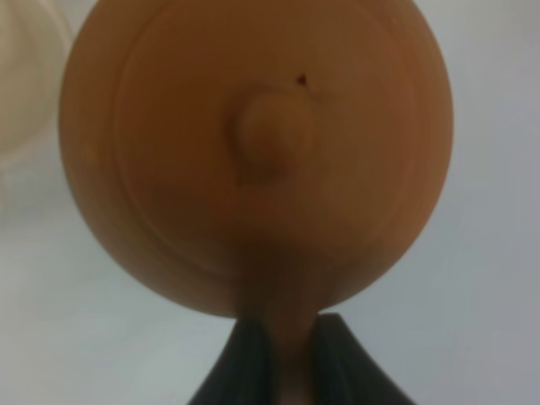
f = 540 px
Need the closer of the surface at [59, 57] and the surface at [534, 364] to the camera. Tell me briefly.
The surface at [59, 57] is the nearer one.
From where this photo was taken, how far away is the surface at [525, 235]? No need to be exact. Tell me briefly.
I'd say 12 inches.
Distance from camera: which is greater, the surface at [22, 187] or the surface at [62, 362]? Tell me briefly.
Probably the surface at [62, 362].
